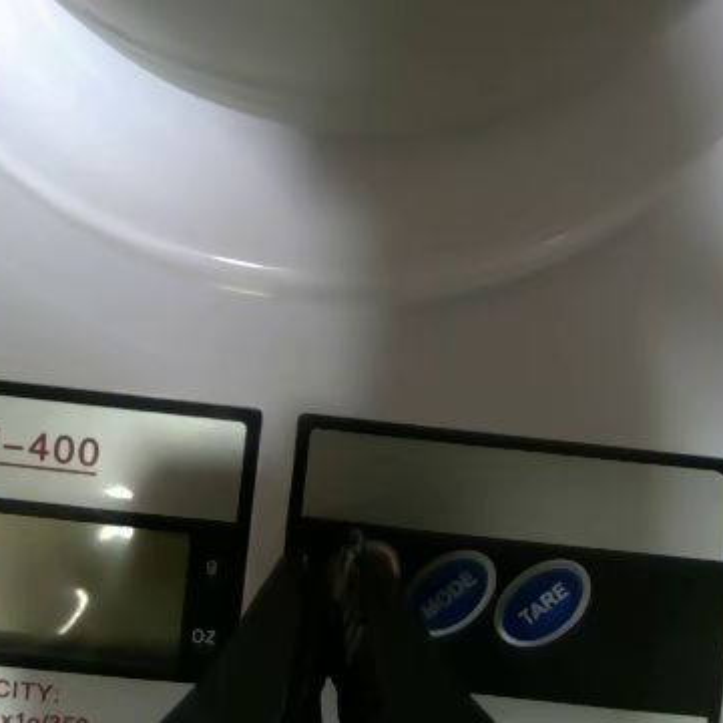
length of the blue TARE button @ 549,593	0.6 inches
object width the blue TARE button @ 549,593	0.4 inches
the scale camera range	3.8 inches
